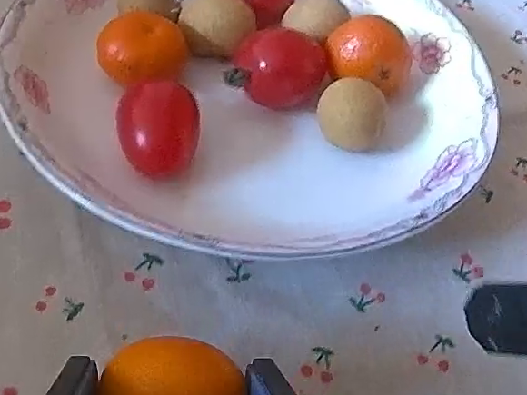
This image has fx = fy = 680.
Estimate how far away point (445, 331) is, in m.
0.21
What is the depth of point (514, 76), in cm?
28.4
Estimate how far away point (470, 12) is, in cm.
31.2
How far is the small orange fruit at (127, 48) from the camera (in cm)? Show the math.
Physical size ≈ 3.3 cm
Edge pixels: (96, 53), (185, 41)
Size in pixels = √((185 - 96)² + (53 - 41)²) = 90 px
Depth = focal length × physical size / size in pixels = 680 × 3.3 / 90 = 24.9 cm
